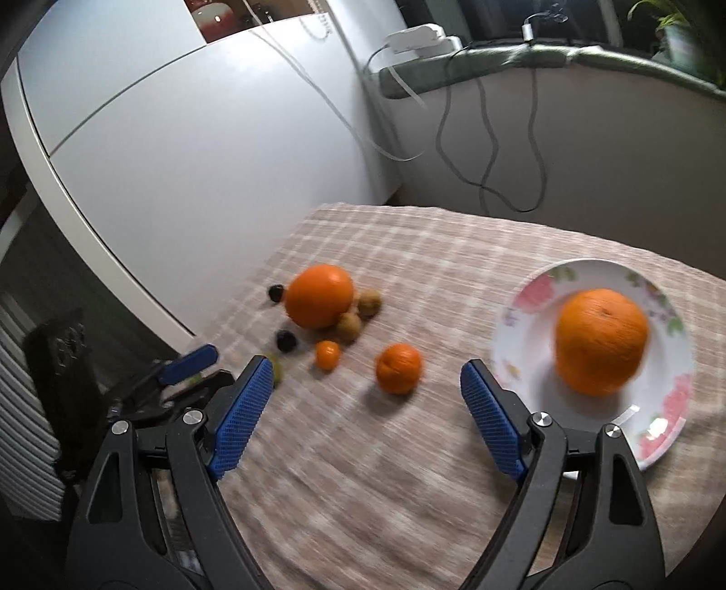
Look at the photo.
How far from the camera would you say the large orange located at 321,293 is (inches)? Answer in a sentence. Answer: Measured from the camera, the large orange located at 321,293 is 10.7 inches away.
Teleop here, how wide is the large orange located at 321,293 so I can set the jaws (inches)? Answer in a sentence. Answer: From the image, the width of the large orange located at 321,293 is estimated at 2.9 inches.
How far from the large orange located at 321,293 is the white flowered plate located at 520,328 (inches)? Answer in a sentence. Answer: Going straight from the white flowered plate located at 520,328 to the large orange located at 321,293 covers 7.2 inches.
